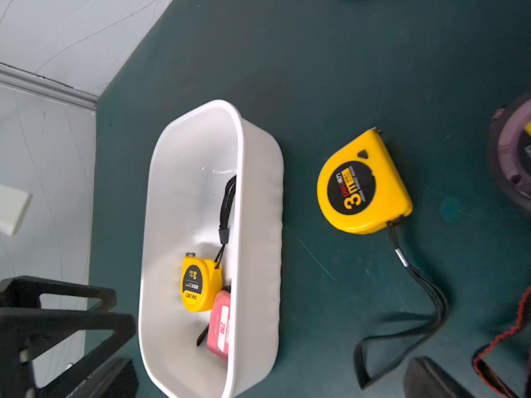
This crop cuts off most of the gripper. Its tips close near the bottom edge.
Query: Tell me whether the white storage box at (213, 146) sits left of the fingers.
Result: yes
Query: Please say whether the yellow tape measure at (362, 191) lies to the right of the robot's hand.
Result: yes
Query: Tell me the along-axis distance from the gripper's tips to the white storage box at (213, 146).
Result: 28.2 cm
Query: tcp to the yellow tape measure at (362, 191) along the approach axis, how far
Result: 11.8 cm
